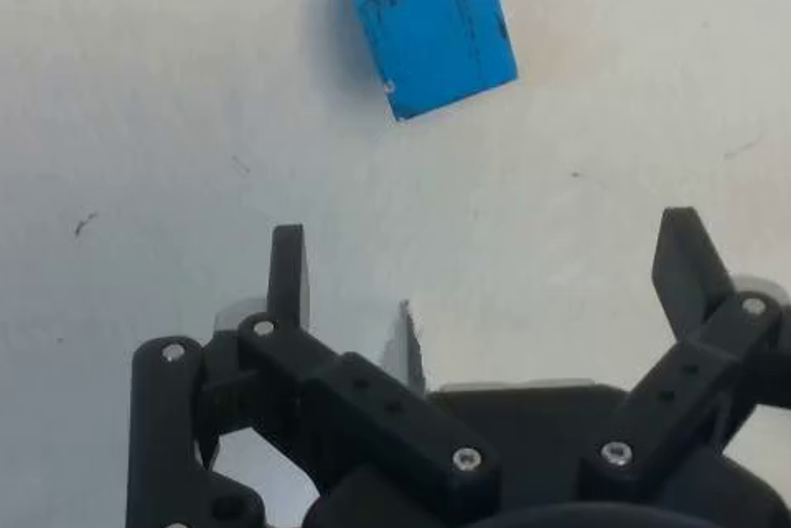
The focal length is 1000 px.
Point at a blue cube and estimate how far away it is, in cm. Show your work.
Location: (430, 33)
Endpoints: (367, 47), (503, 13)
Apparent size = √((503 - 367)² + (47 - 13)²) = 140 px
True size ≈ 5.0 cm
Depth = focal length · true size / apparent size = 1000 · 5.0 / 140 = 35.7 cm
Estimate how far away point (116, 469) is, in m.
0.557
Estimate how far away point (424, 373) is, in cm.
51.4
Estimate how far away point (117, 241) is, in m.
0.467
